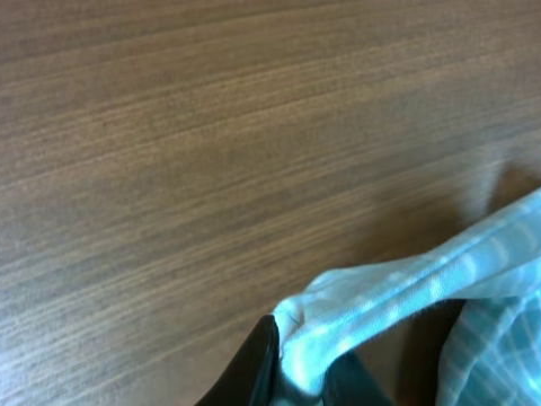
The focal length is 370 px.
- estimated depth of the spot at pixel (340, 115): 0.229 meters
- estimated depth of the spot at pixel (248, 111): 0.223 meters
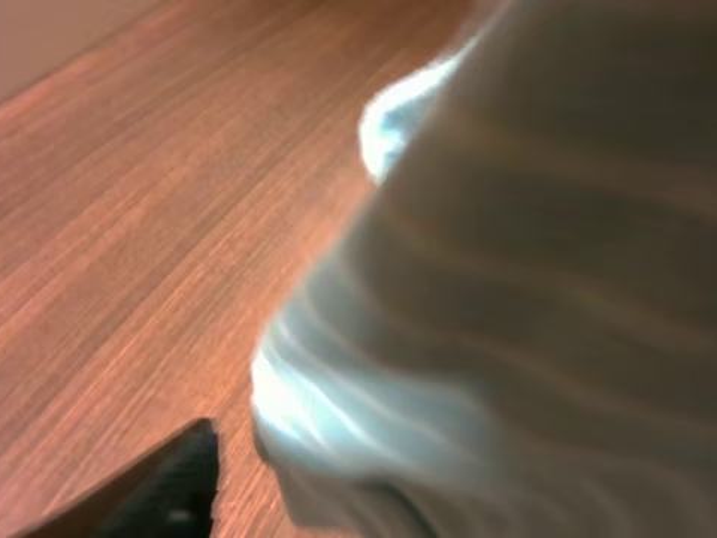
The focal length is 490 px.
- estimated depth of the spot at pixel (171, 467): 0.075 meters
- estimated depth of the spot at pixel (54, 115): 0.446 meters
